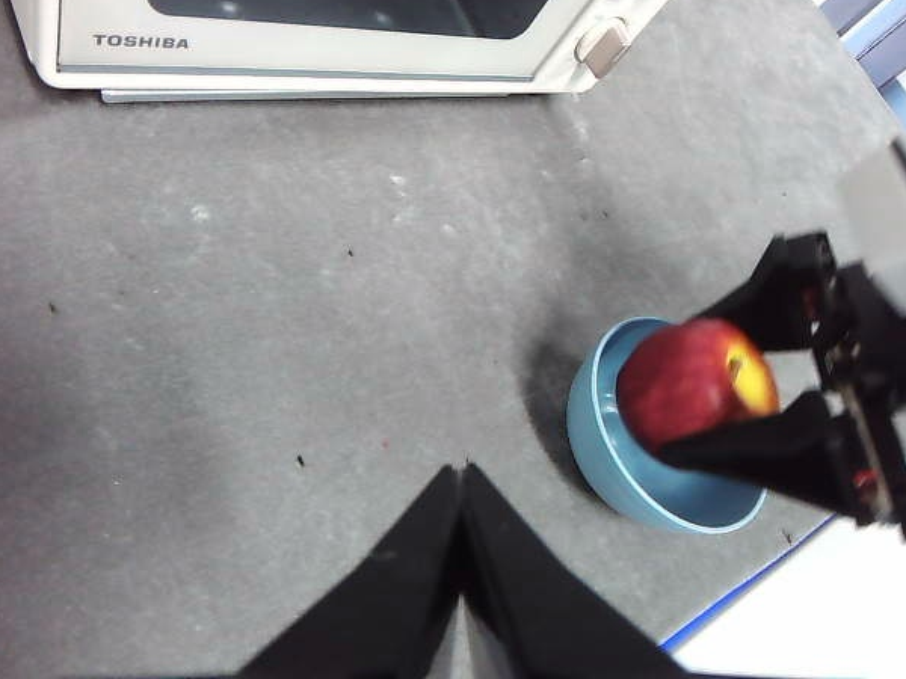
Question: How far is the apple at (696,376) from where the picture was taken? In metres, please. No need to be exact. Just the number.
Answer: 0.33

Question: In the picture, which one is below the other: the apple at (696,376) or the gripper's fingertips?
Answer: the gripper's fingertips

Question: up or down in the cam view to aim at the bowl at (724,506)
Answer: down

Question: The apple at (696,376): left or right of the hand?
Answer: right

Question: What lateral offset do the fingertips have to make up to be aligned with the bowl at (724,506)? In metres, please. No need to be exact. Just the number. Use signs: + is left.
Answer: -0.14

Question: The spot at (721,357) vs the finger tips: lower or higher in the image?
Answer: higher

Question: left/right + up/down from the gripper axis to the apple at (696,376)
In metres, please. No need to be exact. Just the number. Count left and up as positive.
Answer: (-0.11, -0.07)

